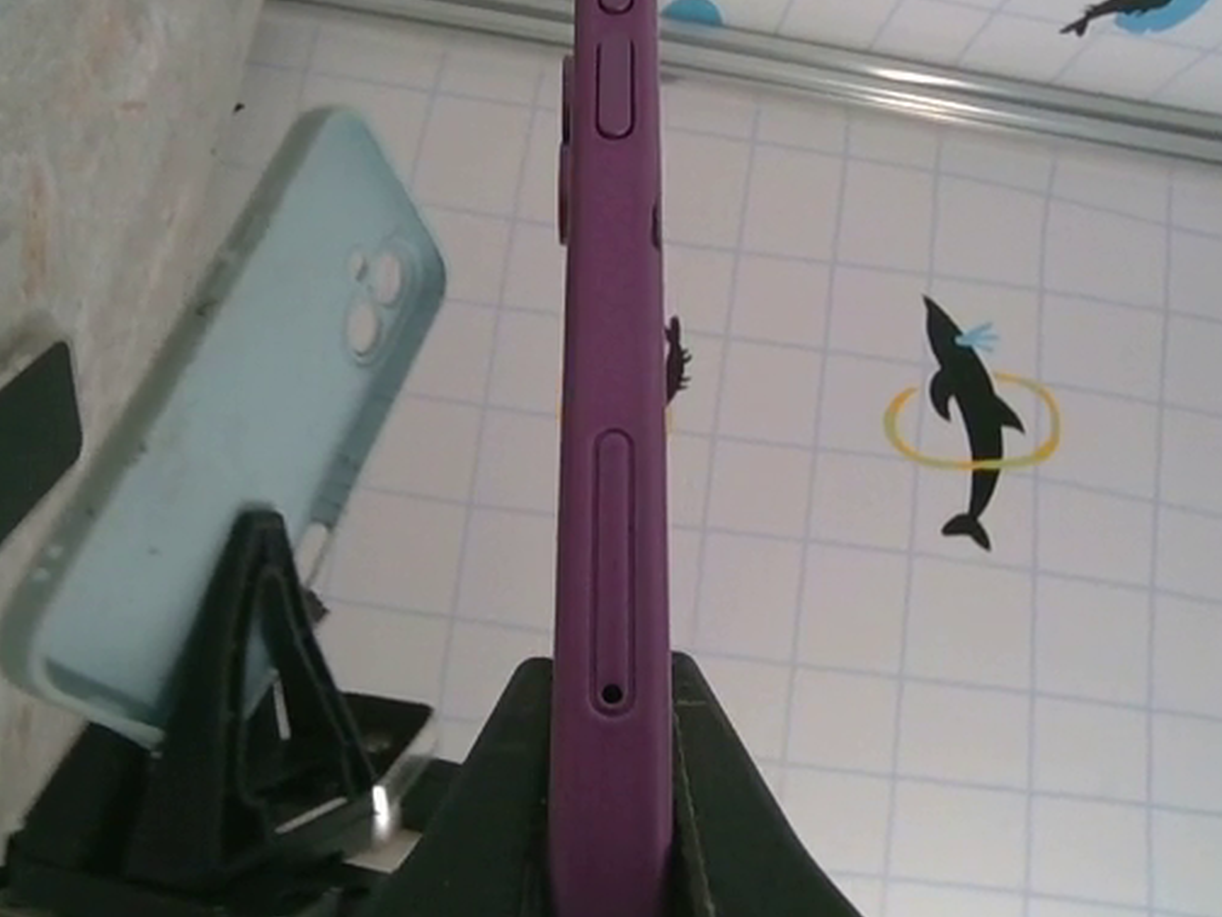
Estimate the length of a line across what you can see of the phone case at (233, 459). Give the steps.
Real size: about 14.7 cm
Opposite edges: (82, 715), (399, 181)
Apparent size = sqrt((399 - 82)^2 + (715 - 181)^2) = 621 px
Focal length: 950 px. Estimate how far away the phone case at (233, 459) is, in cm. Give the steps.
Depth = focal length * real size / apparent size = 950 * 14.7 / 621 = 22.5 cm
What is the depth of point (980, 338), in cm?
72.4
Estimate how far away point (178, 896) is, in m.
0.18
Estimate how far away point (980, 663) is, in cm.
67.2
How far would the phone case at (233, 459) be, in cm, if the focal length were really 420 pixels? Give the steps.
Depth = focal length * real size / apparent size = 420 * 14.7 / 621 = 9.9 cm
